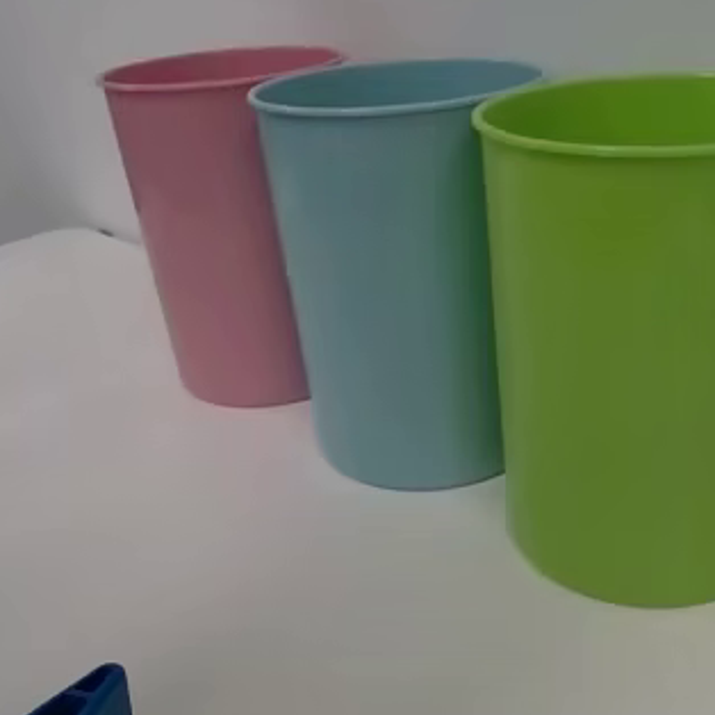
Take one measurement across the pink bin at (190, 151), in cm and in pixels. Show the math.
Real span ≈ 26.7 cm
Opposite edges: (220, 51), (235, 404)
Span in pixels = √((235 − 220)² + (404 − 51)²) = 353 px
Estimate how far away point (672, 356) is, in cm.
36.8
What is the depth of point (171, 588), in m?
0.47
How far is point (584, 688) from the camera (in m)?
0.39
